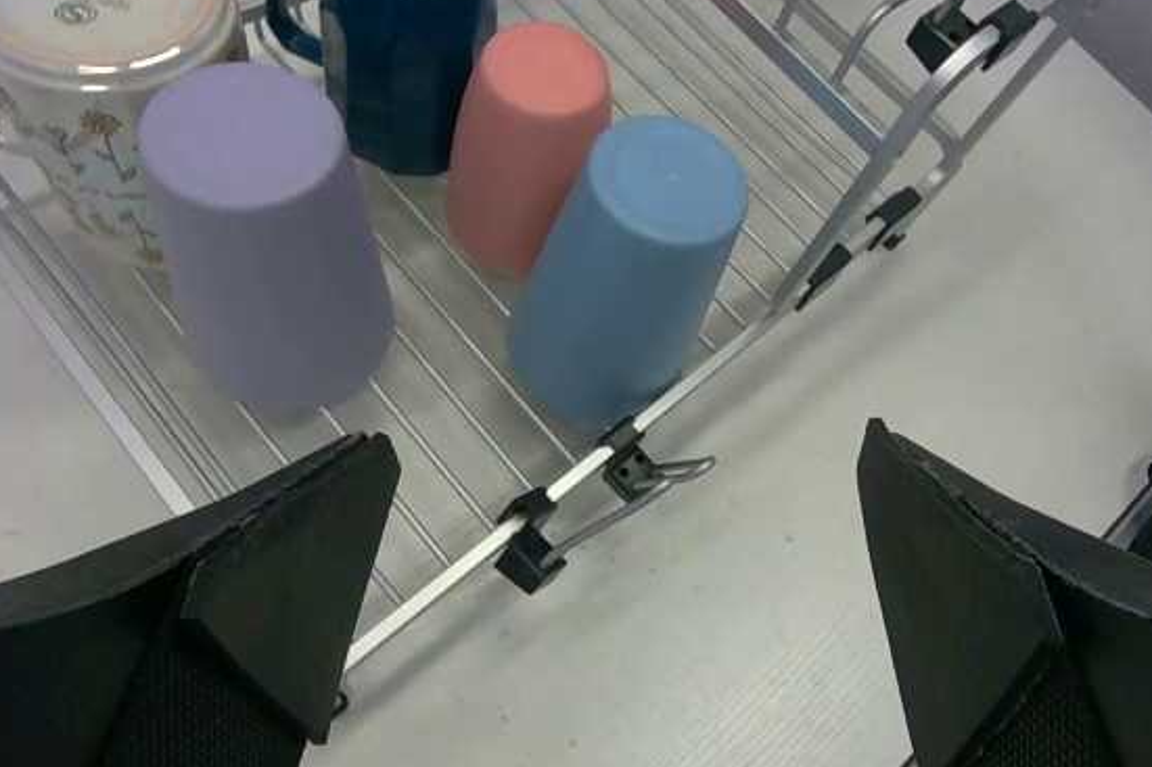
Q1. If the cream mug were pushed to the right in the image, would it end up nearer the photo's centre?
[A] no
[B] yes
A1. [B]

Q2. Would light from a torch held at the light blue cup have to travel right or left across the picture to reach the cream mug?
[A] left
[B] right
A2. [A]

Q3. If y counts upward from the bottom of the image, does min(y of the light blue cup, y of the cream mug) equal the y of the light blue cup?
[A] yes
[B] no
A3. [A]

